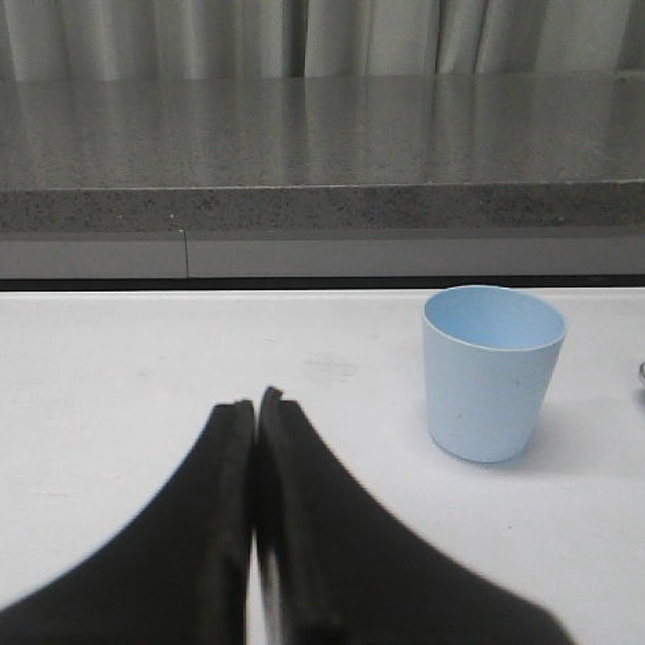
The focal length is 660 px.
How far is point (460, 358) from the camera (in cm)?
35.1
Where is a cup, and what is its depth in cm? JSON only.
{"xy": [492, 370], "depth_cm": 34.4}
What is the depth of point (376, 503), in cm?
8.3
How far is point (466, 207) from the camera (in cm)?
54.4
